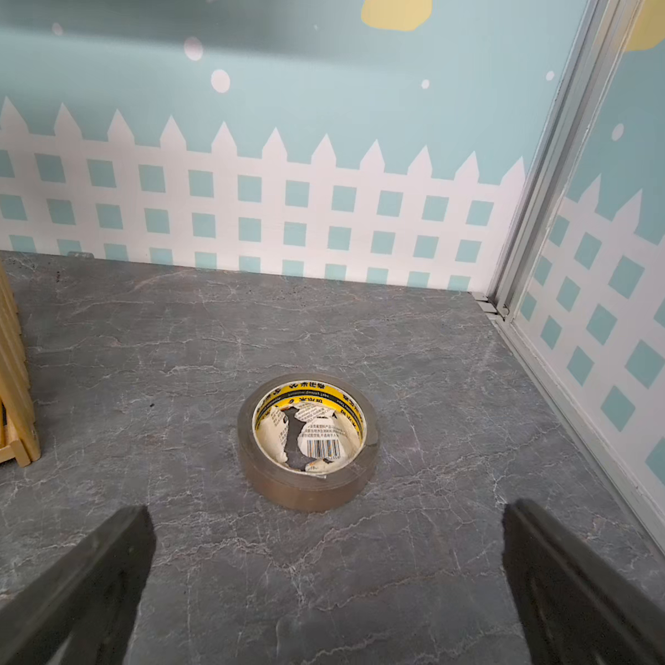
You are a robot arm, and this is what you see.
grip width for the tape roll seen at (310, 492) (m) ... 0.093
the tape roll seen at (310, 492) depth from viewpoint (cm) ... 22.4
